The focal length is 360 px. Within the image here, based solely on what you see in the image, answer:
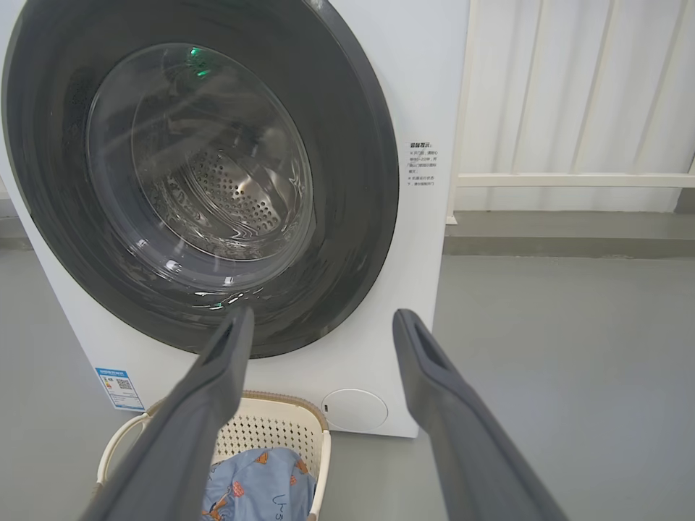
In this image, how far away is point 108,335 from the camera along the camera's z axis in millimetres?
539

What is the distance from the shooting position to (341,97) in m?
0.313

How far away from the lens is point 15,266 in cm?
113.7

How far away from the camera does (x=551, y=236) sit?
3.737 ft

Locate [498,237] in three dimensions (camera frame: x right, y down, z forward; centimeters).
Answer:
(46.2, -7.0, 115.5)

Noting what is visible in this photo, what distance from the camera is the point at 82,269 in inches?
17.57

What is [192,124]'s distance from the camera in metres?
0.417

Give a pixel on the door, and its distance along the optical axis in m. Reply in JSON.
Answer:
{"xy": [355, 181], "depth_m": 0.353}

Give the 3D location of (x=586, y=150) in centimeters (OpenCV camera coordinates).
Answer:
(69.8, -32.3, 110.8)

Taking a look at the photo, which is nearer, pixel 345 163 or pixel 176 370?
pixel 345 163

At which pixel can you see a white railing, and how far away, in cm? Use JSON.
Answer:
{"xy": [608, 181], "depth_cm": 111.4}

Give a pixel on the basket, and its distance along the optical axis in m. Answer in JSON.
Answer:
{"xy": [276, 428], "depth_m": 0.544}

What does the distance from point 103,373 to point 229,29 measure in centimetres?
59.4

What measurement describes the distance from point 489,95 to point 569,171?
1.121 ft

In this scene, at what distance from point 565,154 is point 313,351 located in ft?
3.359

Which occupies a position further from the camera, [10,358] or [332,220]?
[10,358]

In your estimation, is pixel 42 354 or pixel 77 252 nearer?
pixel 77 252

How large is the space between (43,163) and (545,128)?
119.8 centimetres

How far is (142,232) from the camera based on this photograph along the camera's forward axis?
1.524ft

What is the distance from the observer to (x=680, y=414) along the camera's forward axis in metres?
0.639
